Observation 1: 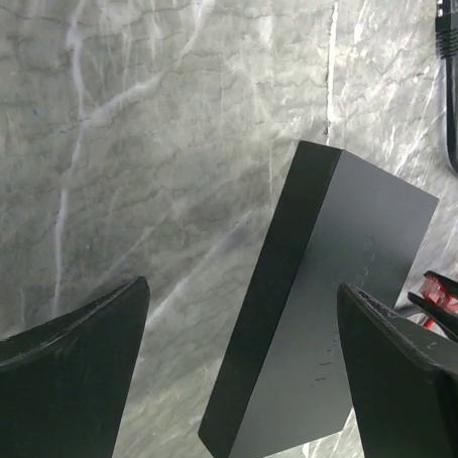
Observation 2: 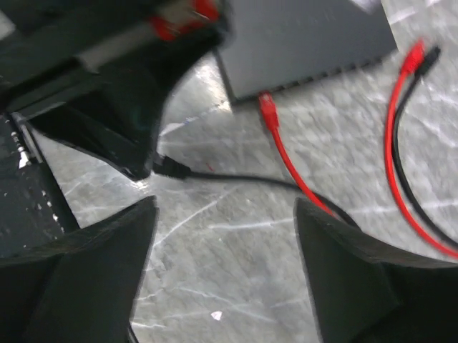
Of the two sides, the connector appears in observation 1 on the right.
